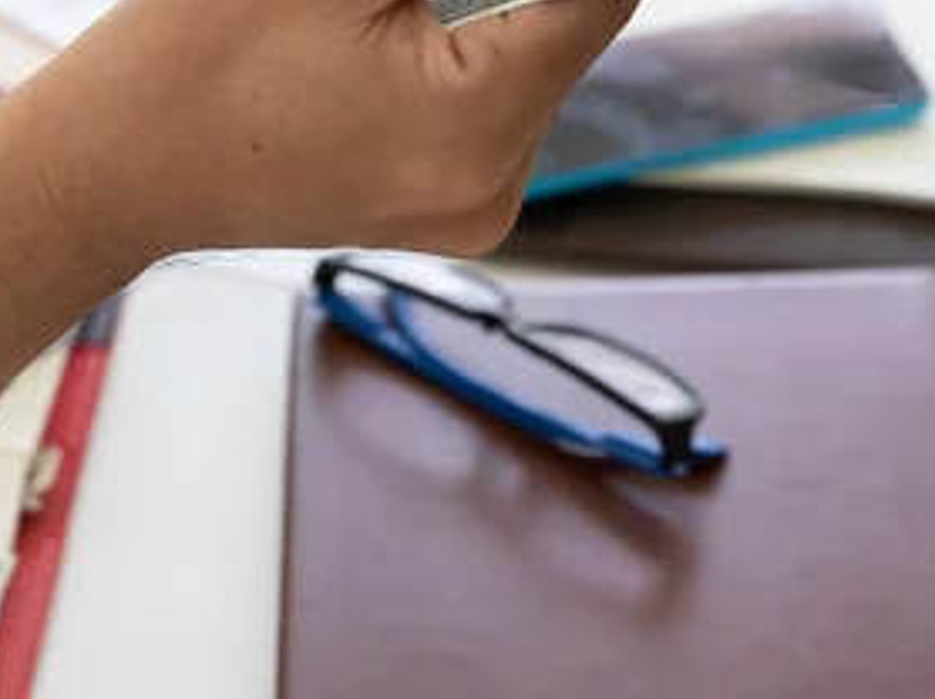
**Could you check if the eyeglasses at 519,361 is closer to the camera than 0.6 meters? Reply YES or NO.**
NO.

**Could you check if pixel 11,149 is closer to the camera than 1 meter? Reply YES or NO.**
YES.

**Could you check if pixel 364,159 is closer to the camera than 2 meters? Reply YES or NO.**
YES.

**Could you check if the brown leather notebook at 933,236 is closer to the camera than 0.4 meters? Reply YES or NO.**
NO.

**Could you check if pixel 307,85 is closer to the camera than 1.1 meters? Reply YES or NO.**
YES.

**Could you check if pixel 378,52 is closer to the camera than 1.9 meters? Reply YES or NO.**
YES.

